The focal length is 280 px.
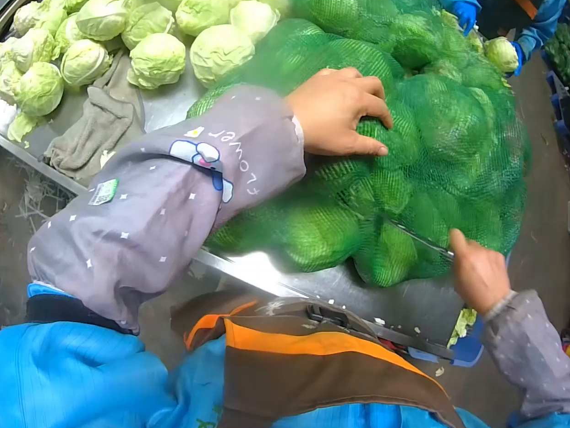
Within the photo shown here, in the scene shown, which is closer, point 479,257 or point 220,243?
point 479,257

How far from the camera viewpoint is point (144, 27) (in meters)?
0.428

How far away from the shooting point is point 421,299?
0.556m

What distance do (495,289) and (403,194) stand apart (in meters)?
0.235

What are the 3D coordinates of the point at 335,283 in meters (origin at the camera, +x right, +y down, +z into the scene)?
(0.096, 0.131, 0.520)

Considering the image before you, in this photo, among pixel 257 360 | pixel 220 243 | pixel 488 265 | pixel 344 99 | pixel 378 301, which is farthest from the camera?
pixel 378 301

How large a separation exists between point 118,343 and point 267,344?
131mm

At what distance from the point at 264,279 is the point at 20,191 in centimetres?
158.5

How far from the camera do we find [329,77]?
257 millimetres

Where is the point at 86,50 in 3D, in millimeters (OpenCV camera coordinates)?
(-395, -339, 391)

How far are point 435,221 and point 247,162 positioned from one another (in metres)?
0.409

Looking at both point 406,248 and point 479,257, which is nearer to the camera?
point 479,257

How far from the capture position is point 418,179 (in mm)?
468

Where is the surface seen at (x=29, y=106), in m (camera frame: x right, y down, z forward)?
(-0.530, -0.236, 0.373)

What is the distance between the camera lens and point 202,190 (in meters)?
0.189

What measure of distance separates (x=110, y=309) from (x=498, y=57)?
1.166 m

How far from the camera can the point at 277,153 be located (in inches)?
7.40

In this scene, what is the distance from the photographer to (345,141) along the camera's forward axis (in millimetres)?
249

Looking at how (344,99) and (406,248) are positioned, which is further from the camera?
(406,248)

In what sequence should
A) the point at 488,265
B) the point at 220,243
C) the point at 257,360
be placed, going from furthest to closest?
the point at 220,243 > the point at 488,265 > the point at 257,360

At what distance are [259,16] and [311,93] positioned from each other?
38.4cm

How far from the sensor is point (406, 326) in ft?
1.787

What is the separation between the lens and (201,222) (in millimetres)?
194
